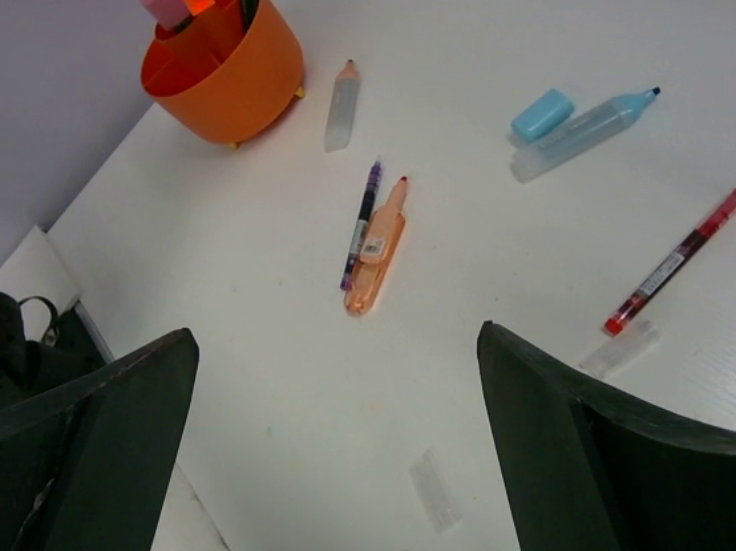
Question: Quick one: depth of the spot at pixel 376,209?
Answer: 423 millimetres

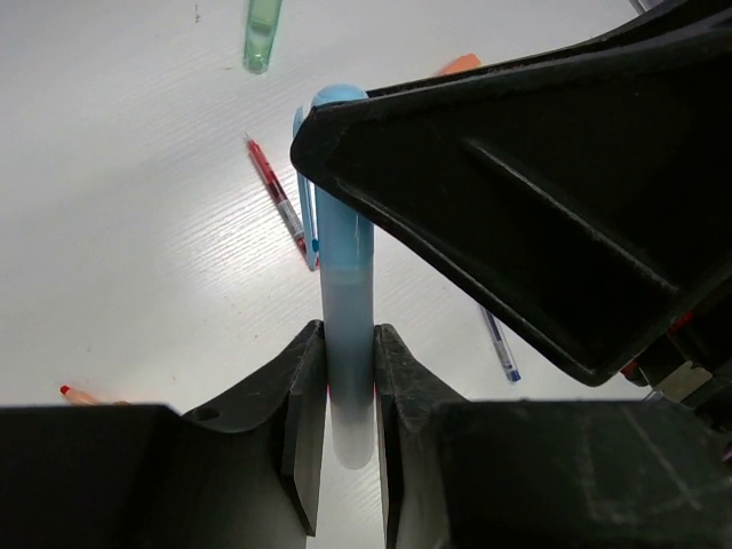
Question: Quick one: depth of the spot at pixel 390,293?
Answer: 372 millimetres

